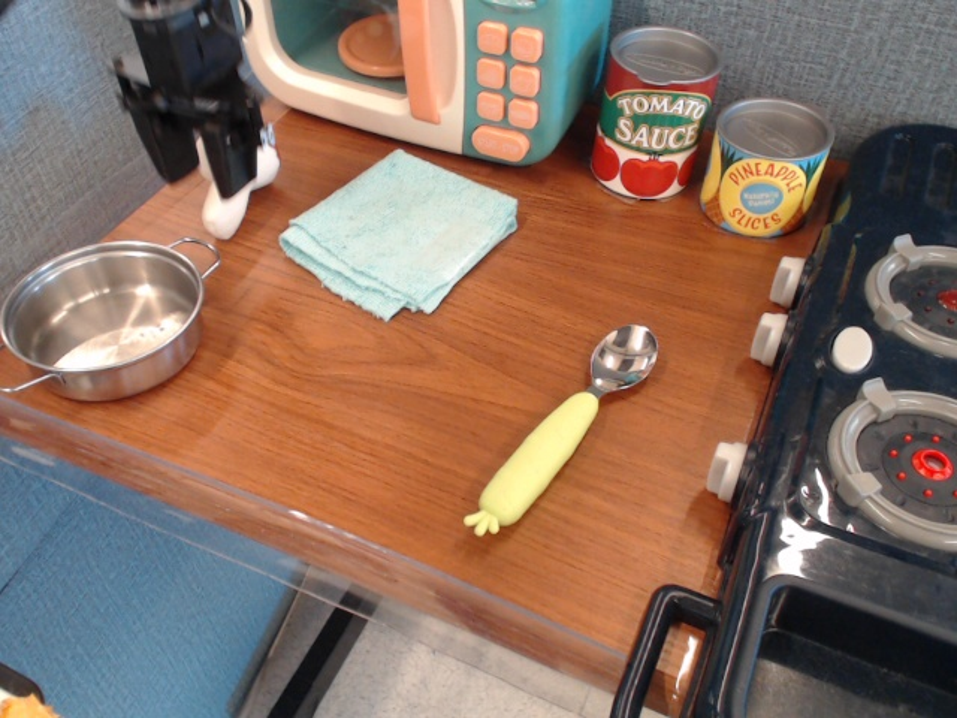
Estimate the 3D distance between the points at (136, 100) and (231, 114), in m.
0.064
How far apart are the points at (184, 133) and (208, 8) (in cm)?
8.4
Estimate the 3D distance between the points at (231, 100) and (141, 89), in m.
0.073
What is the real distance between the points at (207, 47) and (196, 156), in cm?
8.4
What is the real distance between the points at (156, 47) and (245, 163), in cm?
7.5
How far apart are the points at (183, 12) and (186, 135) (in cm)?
9.5
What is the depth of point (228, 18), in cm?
47.6
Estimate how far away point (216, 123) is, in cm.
48.3
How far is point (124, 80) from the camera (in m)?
0.501
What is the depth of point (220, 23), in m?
0.473
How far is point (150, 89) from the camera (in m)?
0.482
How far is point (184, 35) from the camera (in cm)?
45.4
